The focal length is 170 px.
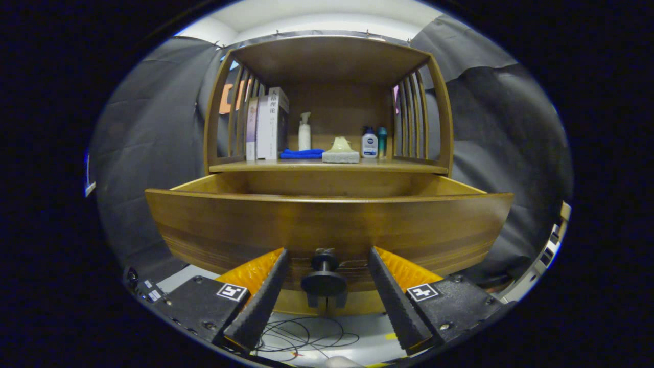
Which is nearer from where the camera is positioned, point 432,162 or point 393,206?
point 393,206

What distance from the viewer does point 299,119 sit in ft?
1.927

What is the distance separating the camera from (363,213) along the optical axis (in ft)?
0.454

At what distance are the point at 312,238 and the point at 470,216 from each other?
0.180 meters

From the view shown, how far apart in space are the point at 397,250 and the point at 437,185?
9.05 inches

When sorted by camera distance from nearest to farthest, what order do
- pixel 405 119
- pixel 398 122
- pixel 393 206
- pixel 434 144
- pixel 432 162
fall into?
pixel 393 206 → pixel 432 162 → pixel 405 119 → pixel 398 122 → pixel 434 144

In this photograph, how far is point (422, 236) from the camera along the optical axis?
0.148m

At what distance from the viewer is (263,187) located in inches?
15.11

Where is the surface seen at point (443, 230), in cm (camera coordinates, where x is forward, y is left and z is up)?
(14.7, -12.0, -4.9)

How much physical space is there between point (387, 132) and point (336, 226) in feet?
1.970

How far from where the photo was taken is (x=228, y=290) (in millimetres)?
64

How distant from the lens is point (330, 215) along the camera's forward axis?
0.454 feet

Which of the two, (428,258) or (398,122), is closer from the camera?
(428,258)

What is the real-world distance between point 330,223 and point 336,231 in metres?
0.011

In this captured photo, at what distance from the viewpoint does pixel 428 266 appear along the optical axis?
161 mm

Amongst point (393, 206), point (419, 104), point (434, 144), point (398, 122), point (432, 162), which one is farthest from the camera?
point (434, 144)

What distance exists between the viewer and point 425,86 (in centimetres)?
78.0

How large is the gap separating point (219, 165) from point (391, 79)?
64.9cm

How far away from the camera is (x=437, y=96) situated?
282 millimetres

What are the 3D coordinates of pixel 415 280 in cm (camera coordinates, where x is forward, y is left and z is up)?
(8.5, -5.6, -6.8)

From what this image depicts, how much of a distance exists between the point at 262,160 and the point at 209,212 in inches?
13.02

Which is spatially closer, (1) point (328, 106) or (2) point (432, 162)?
(2) point (432, 162)

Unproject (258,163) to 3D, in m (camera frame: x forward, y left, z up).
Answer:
(0.333, 0.157, 0.066)
